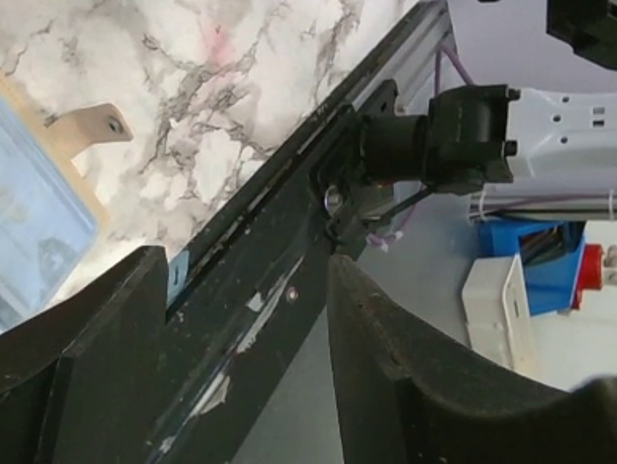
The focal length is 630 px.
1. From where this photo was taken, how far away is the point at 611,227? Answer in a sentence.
The camera sees the point at 611,227 at a depth of 148.7 centimeters.
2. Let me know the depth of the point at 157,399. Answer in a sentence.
In camera coordinates, the point at 157,399 has a depth of 38.7 centimeters.
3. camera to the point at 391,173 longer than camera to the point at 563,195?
Nope
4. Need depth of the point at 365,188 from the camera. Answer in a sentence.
The camera's distance to the point at 365,188 comes out to 60.4 centimeters.
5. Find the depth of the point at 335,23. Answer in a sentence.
The estimated depth of the point at 335,23 from the camera is 56.8 centimeters.
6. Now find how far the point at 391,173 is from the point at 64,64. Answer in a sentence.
In the real scene, the point at 64,64 and the point at 391,173 are separated by 34.1 centimeters, point to point.
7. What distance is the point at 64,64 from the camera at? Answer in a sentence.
From the lens, the point at 64,64 is about 31.6 centimeters away.
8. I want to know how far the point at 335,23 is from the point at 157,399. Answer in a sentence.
From the point at 335,23 to the point at 157,399 it is 36.7 centimeters.
